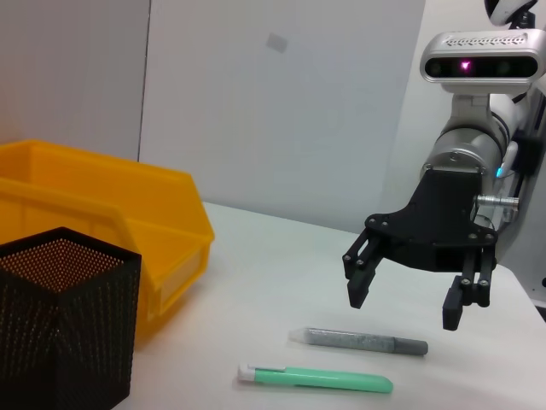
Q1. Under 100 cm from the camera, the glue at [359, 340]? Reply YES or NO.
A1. YES

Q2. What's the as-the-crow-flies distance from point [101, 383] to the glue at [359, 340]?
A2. around 23.8 cm

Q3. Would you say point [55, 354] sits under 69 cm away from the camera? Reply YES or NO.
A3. YES

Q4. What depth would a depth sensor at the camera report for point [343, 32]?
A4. around 76.5 cm

